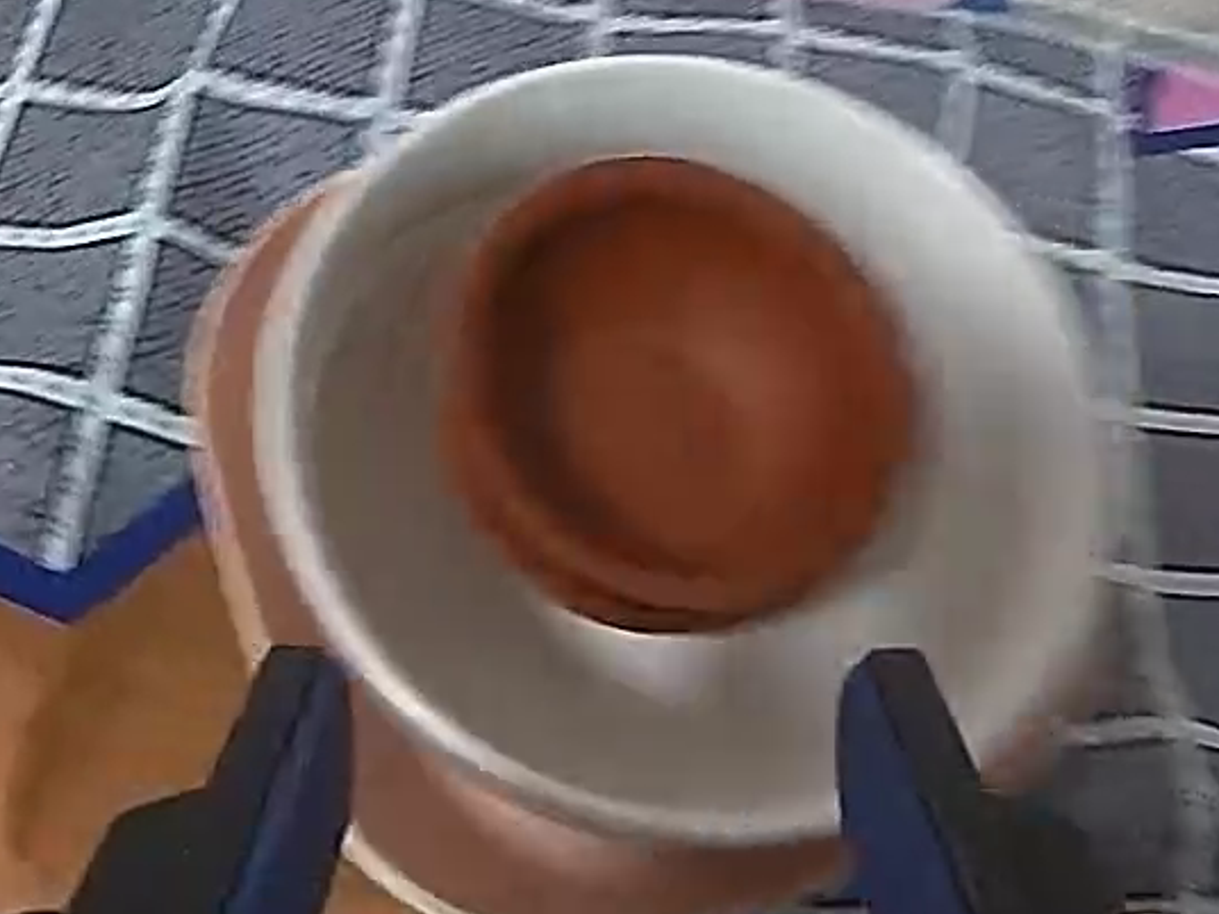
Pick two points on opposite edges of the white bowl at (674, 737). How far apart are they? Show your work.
Actual size ≈ 11.2 cm
Edges: (255, 451), (1101, 451)
Size in pixels = 1101 − 255 = 846 px
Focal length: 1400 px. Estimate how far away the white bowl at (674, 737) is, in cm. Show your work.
Distance from the camera = focal length × actual size / size in pixels = 1400 × 11.2 / 846 = 18.5 cm
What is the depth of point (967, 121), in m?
0.28
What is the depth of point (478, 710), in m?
0.16
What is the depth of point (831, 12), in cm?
28.7
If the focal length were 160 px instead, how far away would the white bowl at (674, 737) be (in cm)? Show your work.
Distance from the camera = focal length × actual size / size in pixels = 160 × 11.2 / 846 = 2.1 cm
